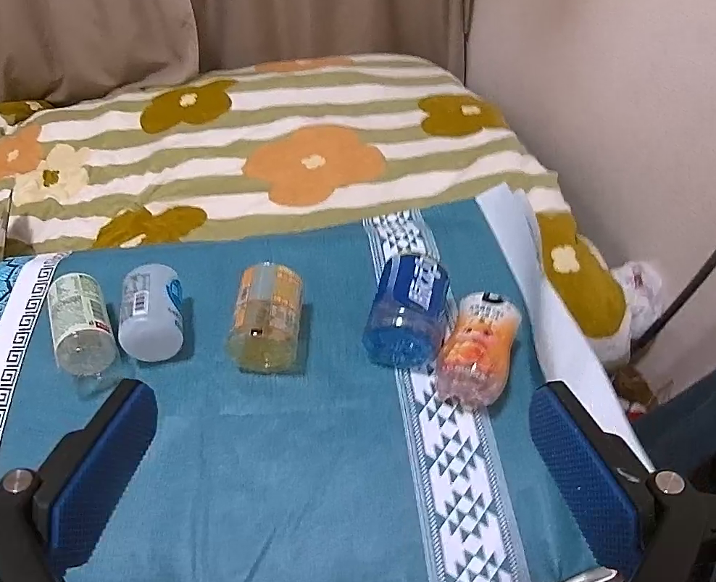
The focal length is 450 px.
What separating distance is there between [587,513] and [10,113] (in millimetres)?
1765

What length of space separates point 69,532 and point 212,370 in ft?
1.099

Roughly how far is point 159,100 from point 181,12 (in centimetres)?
27.6

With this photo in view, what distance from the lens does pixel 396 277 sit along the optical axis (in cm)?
38.2

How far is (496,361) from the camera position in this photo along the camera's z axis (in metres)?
0.334

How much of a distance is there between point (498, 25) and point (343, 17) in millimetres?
517

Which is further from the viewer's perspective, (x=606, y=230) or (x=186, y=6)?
(x=186, y=6)

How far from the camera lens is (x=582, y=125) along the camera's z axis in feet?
2.921

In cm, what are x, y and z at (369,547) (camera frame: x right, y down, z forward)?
(1.1, 18.9, 28.9)

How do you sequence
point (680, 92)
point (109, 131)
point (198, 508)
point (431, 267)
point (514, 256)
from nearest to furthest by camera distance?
1. point (198, 508)
2. point (431, 267)
3. point (514, 256)
4. point (680, 92)
5. point (109, 131)

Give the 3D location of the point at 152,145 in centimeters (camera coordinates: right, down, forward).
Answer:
(-50.3, -35.2, 96.7)

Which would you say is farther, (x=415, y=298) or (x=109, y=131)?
(x=109, y=131)

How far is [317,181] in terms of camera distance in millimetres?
862

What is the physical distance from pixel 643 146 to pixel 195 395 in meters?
0.877

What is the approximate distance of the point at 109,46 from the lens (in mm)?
1112

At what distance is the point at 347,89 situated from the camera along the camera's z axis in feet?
3.596

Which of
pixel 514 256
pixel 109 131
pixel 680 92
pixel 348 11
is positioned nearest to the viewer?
pixel 514 256

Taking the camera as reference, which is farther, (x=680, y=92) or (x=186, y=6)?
(x=186, y=6)

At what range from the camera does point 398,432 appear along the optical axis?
0.352 metres

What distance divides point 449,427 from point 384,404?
58 millimetres

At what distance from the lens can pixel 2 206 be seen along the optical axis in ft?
2.730

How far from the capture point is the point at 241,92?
1072 mm

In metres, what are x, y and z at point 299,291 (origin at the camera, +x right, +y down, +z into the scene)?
(-0.053, 0.000, 0.401)
